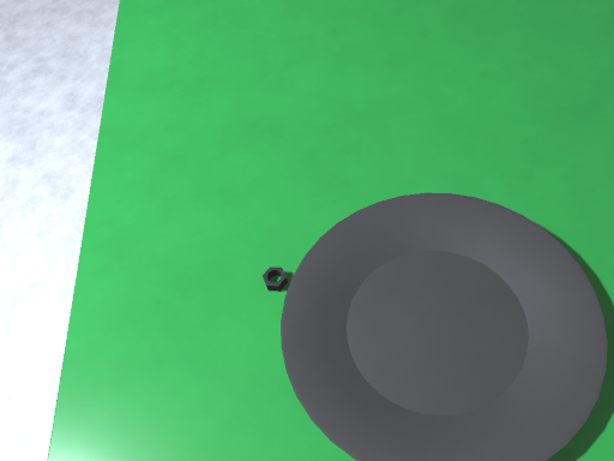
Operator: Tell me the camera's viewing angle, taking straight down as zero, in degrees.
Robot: 35
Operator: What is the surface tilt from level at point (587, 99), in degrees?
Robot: 0
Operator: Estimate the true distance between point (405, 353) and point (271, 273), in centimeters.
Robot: 14
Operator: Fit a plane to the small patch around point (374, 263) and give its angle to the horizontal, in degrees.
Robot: 16
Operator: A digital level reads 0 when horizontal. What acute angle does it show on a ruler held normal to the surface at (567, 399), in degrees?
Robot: 75
